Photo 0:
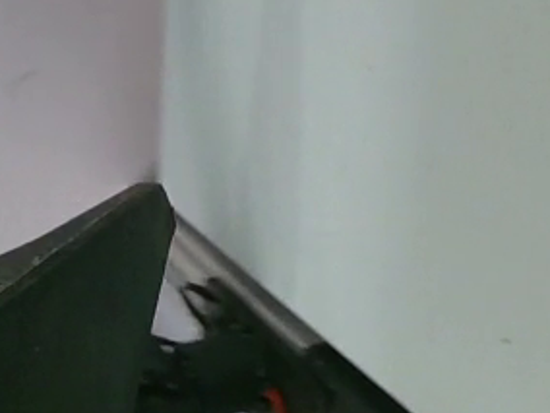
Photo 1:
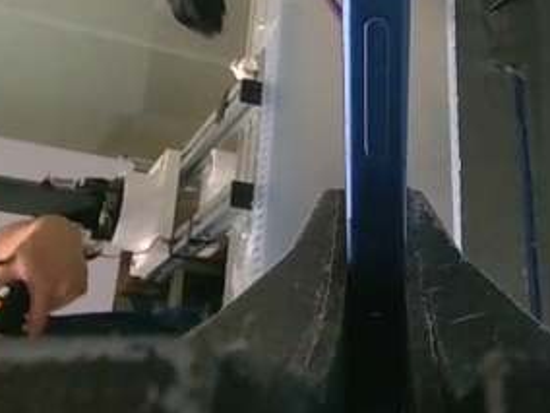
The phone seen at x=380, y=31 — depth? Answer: around 8.8 centimetres
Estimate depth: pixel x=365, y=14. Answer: around 8.7 centimetres
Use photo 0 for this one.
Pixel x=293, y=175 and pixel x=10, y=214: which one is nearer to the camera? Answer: pixel x=293, y=175
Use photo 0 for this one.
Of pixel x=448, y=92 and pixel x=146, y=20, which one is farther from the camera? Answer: pixel x=146, y=20
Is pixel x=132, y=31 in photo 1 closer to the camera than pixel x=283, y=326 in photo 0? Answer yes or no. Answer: no
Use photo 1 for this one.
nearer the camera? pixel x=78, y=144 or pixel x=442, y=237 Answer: pixel x=442, y=237
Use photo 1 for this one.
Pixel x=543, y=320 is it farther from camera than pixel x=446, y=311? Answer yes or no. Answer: yes
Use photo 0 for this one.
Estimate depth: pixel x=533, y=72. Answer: around 34.4 centimetres
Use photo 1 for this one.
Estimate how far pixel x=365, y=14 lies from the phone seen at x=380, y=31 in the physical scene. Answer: around 0.3 centimetres
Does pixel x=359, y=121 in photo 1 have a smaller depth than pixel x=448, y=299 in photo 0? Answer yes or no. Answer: yes
